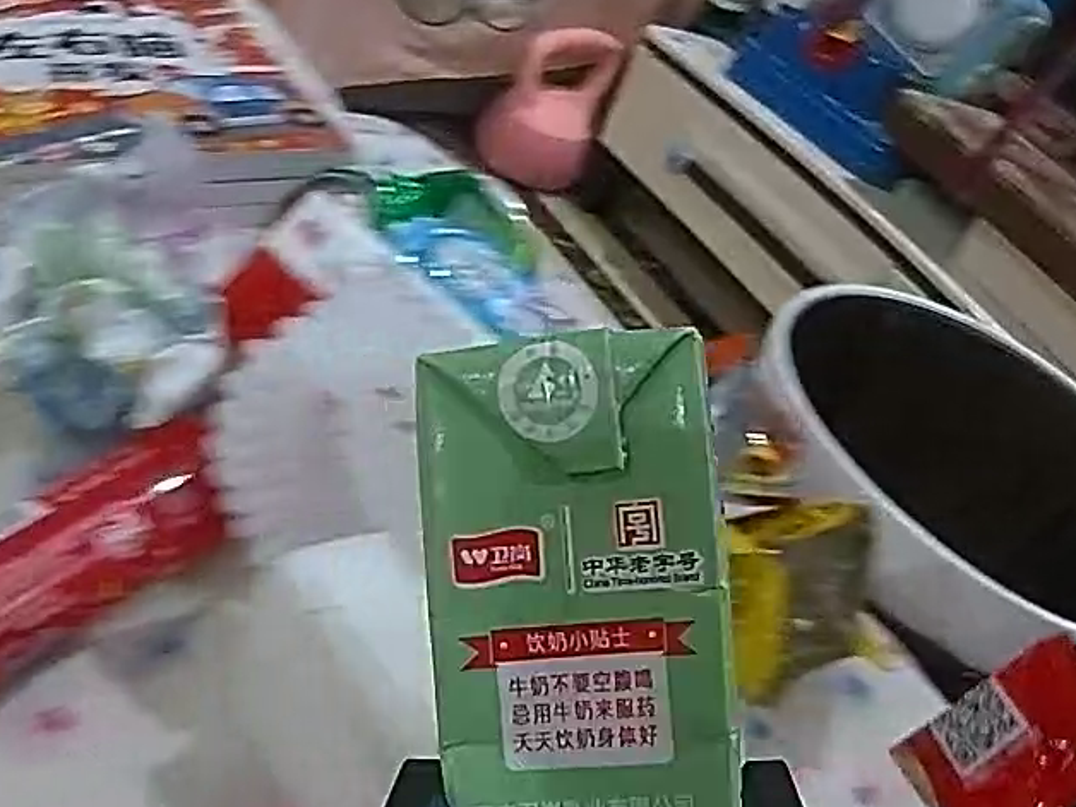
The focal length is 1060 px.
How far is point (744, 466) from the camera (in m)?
0.280
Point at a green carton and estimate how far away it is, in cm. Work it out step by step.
Position in the image: (564, 460)
Opposite edges: (438, 722), (732, 699)
Span in pixels = √((732 - 438)² + (722 - 699)²) = 295 px
True span ≈ 3.1 cm
Distance = focal length × true span / span in pixels = 1060 × 3.1 / 295 = 11.1 cm
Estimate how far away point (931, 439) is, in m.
0.474
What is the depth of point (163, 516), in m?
0.222
